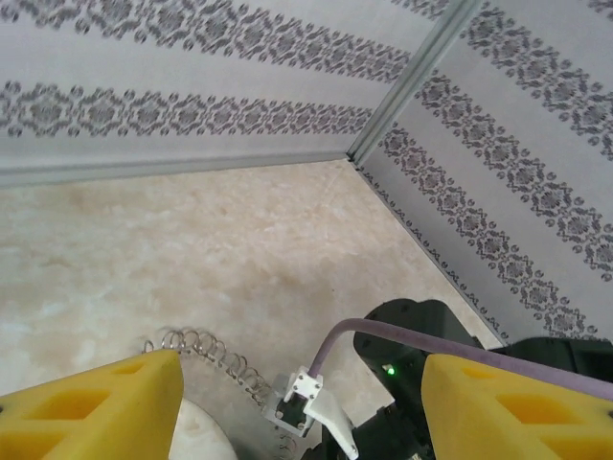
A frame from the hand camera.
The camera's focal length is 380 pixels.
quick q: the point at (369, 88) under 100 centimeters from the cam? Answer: Yes
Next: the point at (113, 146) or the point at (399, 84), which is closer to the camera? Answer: The point at (113, 146)
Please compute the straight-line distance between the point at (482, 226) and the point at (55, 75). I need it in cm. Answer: 73 centimeters
